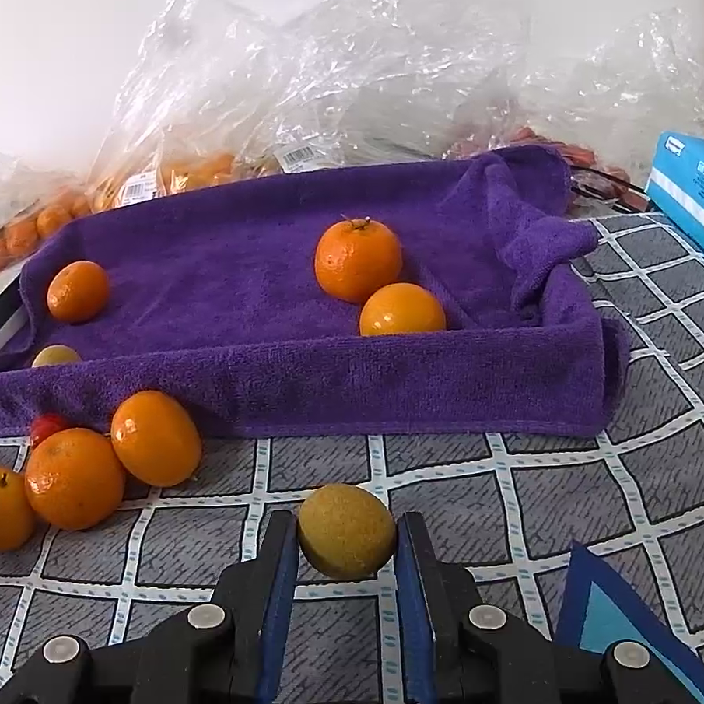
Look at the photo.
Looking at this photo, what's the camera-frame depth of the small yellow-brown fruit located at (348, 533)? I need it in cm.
10.8 cm

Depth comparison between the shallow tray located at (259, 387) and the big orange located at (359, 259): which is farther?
The big orange

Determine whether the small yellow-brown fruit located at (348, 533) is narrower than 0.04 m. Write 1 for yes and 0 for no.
1

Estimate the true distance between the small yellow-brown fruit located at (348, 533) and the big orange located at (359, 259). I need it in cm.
14.2 cm

